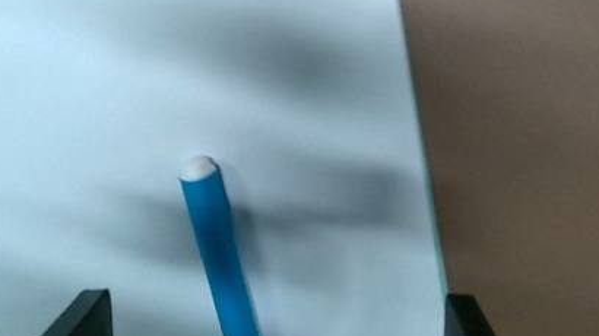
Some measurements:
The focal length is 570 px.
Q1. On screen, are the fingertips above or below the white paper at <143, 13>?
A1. below

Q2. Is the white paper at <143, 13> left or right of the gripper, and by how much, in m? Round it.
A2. left: 0.06

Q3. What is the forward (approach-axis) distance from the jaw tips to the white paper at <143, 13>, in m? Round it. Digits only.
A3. 0.08

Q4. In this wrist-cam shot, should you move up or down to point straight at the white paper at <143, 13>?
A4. up

